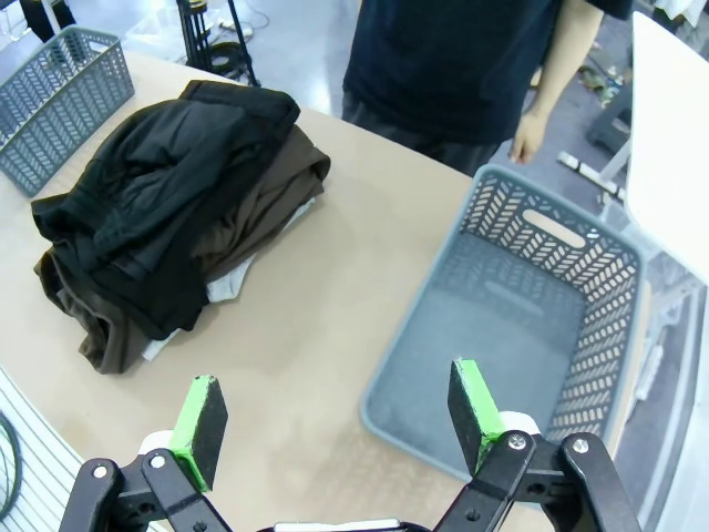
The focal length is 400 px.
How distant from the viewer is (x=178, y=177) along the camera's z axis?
0.36 meters

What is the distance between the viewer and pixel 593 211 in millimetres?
1649

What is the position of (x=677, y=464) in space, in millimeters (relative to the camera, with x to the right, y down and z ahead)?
(1321, 769, 1117)

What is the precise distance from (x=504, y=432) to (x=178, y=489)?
0.08m

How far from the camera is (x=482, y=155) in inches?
29.51

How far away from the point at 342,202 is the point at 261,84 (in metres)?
1.66

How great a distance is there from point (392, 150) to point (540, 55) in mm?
303

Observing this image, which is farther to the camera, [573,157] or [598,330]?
[573,157]

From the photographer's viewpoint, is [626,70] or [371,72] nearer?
[371,72]

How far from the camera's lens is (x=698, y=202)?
23.54 inches

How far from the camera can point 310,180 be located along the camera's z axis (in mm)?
471

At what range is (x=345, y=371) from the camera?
1.432 feet

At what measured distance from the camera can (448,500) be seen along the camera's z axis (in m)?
0.38

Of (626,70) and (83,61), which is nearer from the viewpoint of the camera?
(83,61)

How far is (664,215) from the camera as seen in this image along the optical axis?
22.43 inches

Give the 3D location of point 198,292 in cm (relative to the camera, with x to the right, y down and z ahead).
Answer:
(-15.9, 1.6, 39.5)

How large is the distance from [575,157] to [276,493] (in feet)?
6.67

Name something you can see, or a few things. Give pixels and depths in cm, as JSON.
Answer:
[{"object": "light grey T-shirt", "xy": [224, 284], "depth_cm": 44.8}]
